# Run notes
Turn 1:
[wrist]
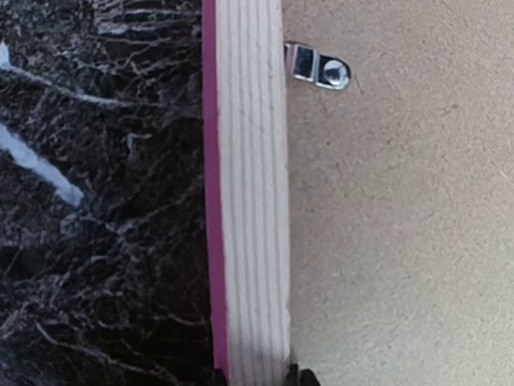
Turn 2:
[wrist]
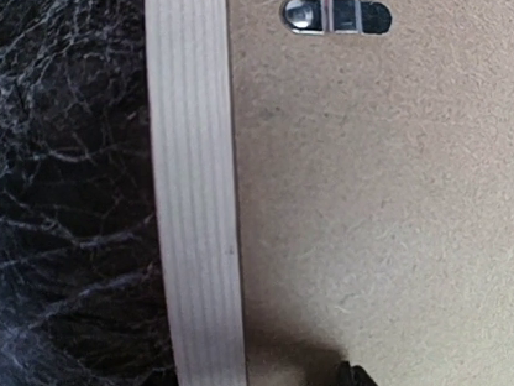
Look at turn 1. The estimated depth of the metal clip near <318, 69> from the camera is 9.9 cm.
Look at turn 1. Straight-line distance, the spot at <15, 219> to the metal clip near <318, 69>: 8.2 cm.
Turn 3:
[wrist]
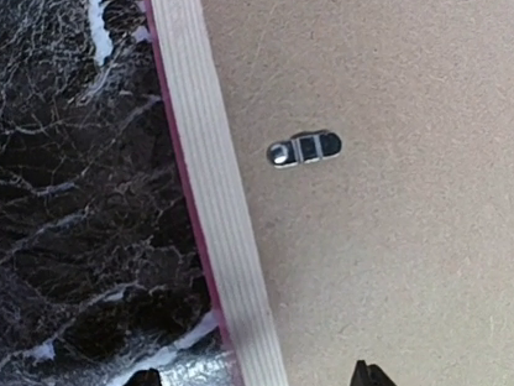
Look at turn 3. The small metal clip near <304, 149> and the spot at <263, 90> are 2.3 cm apart.
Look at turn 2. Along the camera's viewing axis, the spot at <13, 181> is 8.3 cm out.
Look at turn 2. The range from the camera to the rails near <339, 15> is 8.4 cm.
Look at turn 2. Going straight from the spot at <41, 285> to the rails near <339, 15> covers 9.0 cm.
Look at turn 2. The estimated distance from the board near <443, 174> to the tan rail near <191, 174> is 6.1 cm.
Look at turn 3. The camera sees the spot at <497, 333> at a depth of 16.7 cm.
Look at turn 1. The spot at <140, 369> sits 10.1 cm from the camera.
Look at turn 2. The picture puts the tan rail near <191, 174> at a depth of 7.7 cm.
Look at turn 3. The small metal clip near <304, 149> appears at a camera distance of 13.6 cm.
